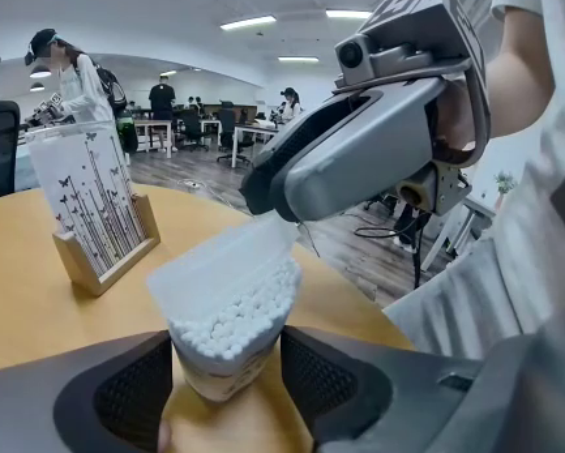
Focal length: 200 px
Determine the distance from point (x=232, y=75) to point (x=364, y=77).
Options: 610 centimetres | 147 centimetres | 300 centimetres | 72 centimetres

610 centimetres

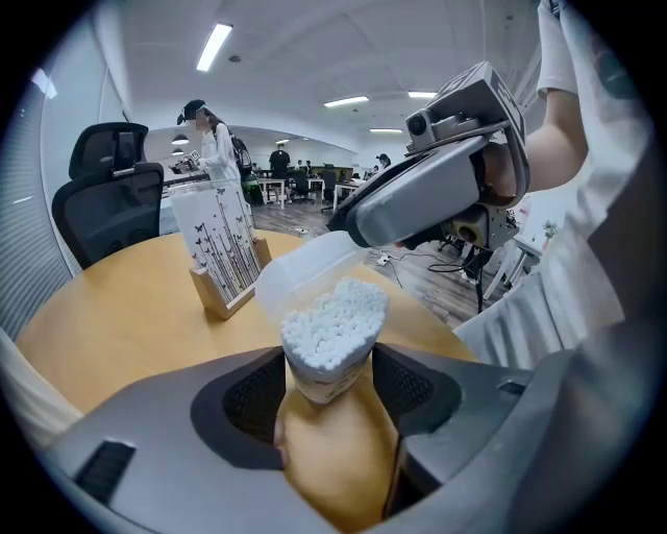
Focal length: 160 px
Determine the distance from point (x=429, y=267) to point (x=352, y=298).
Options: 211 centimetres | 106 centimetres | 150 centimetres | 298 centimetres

211 centimetres

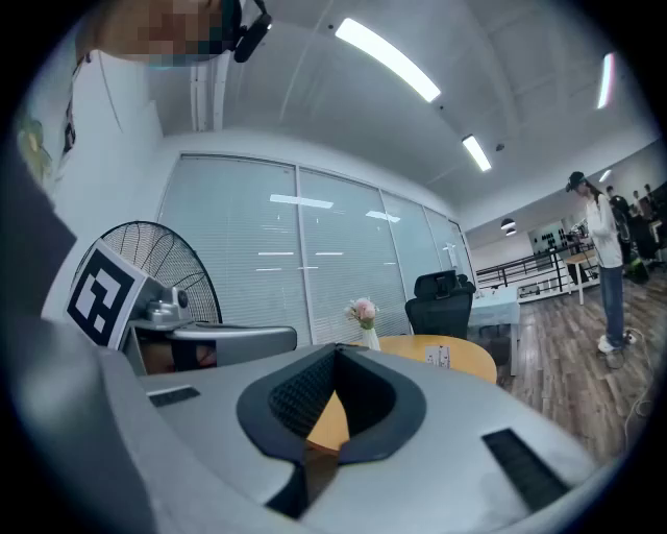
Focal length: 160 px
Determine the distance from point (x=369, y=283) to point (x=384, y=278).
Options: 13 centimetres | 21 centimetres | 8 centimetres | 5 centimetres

21 centimetres

